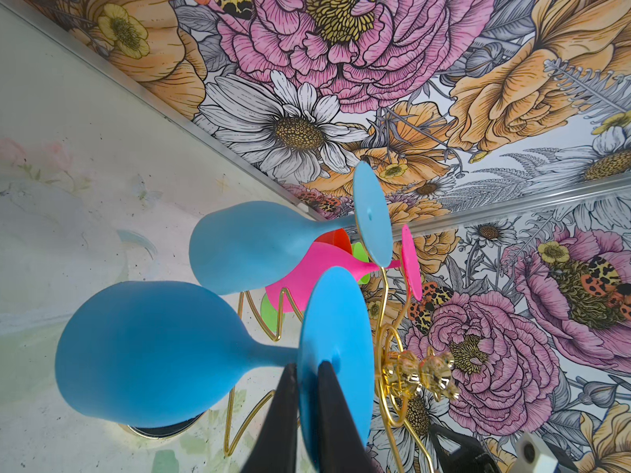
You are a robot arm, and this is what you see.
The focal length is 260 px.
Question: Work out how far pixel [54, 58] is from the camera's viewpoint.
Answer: 29.6 centimeters.

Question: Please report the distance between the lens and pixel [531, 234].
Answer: 76.8 centimeters.

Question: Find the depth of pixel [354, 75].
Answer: 40.5 centimeters.

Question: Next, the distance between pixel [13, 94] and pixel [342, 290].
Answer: 38.7 centimeters.

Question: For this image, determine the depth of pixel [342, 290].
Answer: 12.0 centimeters.

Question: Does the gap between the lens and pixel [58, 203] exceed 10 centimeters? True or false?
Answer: True.

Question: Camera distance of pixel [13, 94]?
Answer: 26.1 centimeters.

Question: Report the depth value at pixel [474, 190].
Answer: 74.0 centimeters.

